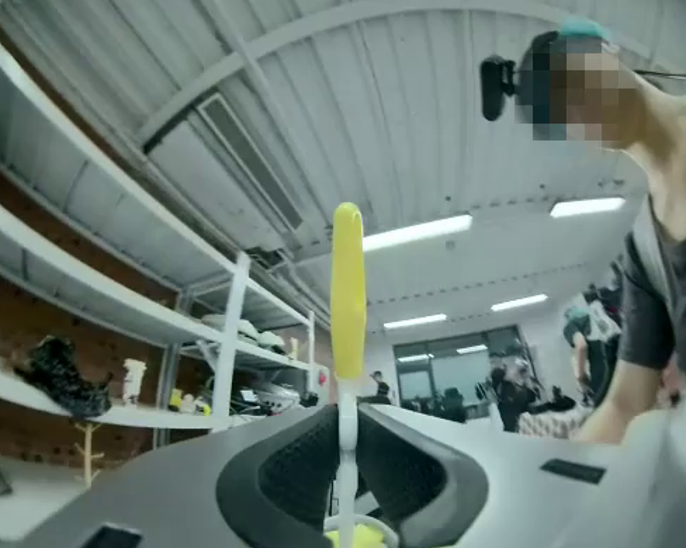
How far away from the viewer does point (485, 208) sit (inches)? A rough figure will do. ~88in.
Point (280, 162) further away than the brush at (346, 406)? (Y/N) Y.
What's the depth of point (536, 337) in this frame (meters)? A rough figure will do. ~3.88m.
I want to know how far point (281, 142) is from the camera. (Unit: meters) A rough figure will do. ~1.63m.
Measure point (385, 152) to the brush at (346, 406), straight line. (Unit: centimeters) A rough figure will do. ~205cm.
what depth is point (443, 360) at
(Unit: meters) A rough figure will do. ~4.54m.
